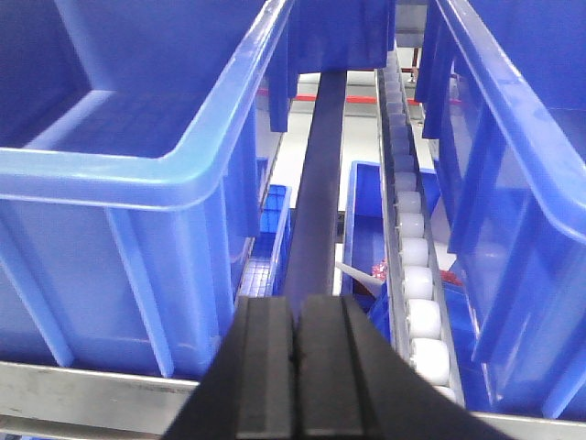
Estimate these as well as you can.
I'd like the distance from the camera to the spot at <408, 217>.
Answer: Approx. 43.8 cm
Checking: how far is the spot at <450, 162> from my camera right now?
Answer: Approx. 41.5 cm
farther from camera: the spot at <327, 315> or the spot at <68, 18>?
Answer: The spot at <68, 18>
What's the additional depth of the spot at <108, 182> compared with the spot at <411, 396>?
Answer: Approx. 11.1 cm
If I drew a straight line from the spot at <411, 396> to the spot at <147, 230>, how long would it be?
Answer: Approx. 16.5 cm
